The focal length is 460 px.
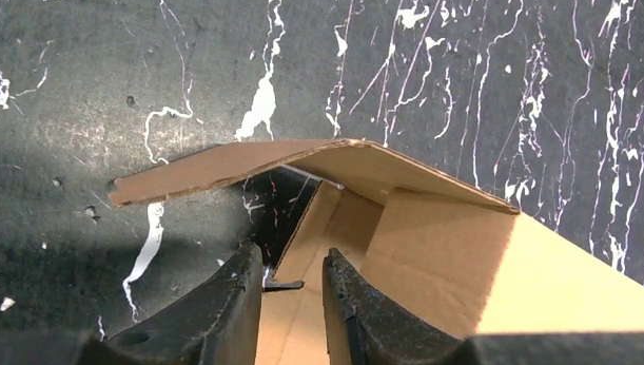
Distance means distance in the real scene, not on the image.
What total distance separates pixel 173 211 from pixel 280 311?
66 mm

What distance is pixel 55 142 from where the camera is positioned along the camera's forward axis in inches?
6.06

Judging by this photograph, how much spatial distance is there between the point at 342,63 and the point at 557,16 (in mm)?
179

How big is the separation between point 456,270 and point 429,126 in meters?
0.12

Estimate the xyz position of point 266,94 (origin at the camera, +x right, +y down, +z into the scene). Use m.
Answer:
(-0.024, -0.038, 0.197)

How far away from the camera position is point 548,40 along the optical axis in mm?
306

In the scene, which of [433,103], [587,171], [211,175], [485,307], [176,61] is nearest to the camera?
[485,307]

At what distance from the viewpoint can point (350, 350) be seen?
3.09 inches

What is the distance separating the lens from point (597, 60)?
338mm

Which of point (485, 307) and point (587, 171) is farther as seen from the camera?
point (587, 171)

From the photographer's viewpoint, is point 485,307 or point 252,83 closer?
point 485,307

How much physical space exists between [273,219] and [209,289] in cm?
9.9

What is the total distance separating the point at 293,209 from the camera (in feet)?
0.68

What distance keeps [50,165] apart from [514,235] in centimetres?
15.4

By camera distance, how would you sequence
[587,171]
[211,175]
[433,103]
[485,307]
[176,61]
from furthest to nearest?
[587,171]
[433,103]
[176,61]
[211,175]
[485,307]

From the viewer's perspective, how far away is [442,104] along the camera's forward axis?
0.837ft

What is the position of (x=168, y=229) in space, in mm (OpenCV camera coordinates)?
(-61, 18, 176)

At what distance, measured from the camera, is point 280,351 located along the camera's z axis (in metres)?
0.20

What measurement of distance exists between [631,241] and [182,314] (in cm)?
40.0

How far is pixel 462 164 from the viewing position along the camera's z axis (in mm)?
265

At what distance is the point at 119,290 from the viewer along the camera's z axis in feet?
0.55

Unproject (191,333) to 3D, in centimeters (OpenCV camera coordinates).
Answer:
(-2.3, 2.6, 7.6)

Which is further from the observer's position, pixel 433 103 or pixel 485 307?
pixel 433 103
